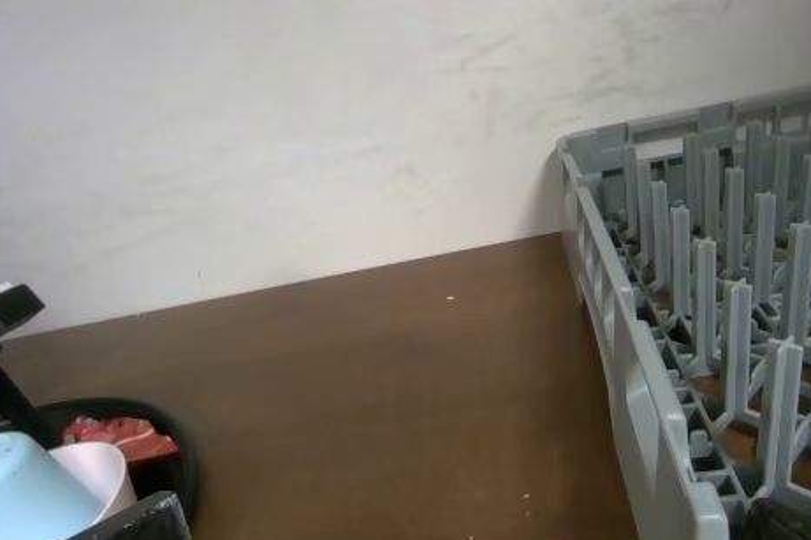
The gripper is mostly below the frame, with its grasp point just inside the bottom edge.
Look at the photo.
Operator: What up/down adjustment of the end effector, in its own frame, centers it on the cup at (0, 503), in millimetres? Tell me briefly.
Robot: Move 130 mm down.
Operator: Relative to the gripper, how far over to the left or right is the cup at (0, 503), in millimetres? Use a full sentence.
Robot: To be in line with the cup at (0, 503), the fingertips should slide 226 mm to the left.
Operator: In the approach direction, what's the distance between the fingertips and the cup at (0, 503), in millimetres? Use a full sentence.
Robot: In the gripper's forward direction, the gap from the tips to the cup at (0, 503) measures 142 mm.
